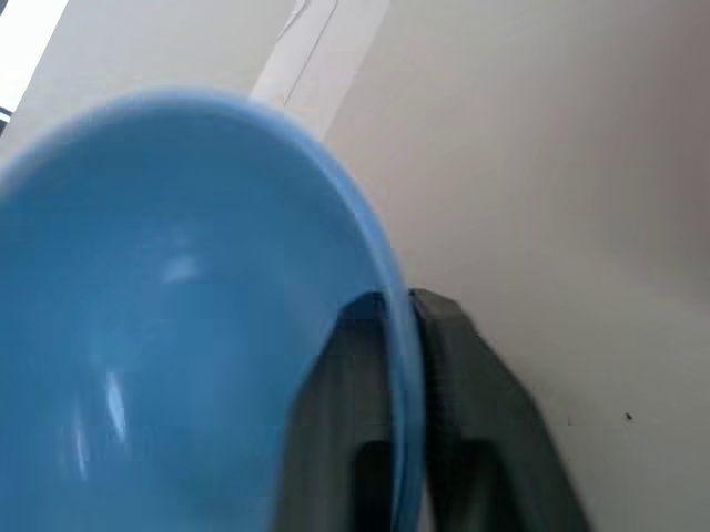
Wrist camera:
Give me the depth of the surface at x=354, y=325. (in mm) 71 mm
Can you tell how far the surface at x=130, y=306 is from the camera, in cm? 13.8 cm
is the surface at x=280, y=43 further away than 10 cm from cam yep
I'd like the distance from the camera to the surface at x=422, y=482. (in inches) 2.7 in
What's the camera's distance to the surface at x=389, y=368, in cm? 6.3 cm
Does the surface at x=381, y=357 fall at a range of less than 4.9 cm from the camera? nope
